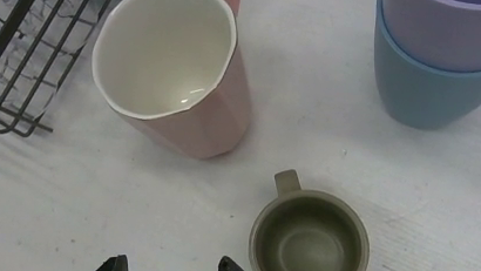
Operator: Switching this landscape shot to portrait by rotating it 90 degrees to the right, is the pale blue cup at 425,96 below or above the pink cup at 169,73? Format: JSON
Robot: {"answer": "below"}
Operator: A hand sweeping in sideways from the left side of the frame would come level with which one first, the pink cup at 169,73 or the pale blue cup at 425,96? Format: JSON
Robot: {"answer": "the pink cup"}
